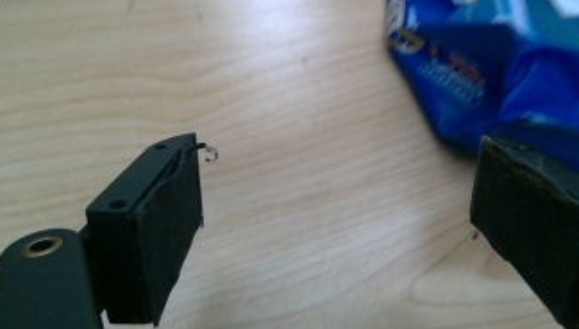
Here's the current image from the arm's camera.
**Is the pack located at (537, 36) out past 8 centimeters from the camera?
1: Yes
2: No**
1

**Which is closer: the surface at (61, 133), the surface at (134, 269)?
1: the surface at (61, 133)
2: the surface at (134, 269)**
2

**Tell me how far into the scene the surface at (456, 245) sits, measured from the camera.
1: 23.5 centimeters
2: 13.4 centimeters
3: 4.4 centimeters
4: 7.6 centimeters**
2

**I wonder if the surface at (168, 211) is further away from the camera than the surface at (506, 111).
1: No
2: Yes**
1

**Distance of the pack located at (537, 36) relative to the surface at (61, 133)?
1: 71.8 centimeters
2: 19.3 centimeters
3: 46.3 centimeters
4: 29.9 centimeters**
2

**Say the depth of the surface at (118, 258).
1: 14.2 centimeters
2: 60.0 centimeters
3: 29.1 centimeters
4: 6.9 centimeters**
4

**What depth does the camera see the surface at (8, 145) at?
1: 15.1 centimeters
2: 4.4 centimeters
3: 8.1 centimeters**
1

